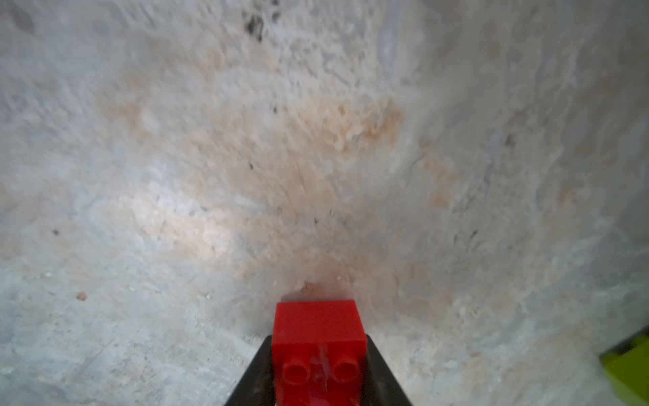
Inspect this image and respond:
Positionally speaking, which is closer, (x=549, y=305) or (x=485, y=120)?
(x=485, y=120)

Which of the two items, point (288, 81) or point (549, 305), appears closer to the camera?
point (288, 81)

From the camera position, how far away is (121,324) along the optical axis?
0.310ft

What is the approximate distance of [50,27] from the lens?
6.5 centimetres

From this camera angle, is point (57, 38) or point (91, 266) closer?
point (57, 38)

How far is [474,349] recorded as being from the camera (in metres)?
0.12

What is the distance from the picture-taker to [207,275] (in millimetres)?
90

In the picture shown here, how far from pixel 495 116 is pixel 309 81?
0.07m

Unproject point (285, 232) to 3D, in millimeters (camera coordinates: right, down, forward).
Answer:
(-12, 6, 88)

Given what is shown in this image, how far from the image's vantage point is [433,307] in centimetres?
10.5

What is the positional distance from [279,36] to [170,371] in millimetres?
134

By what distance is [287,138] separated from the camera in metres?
0.08

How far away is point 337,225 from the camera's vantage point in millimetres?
90

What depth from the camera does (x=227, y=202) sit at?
0.08m

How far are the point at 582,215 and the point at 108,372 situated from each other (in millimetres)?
218

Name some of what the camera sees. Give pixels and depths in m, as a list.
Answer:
- red brick [318, 347]: 0.076 m

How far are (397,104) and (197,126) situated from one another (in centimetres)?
6.8

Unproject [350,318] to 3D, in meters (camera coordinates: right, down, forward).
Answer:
(0.014, 0.037, 0.087)
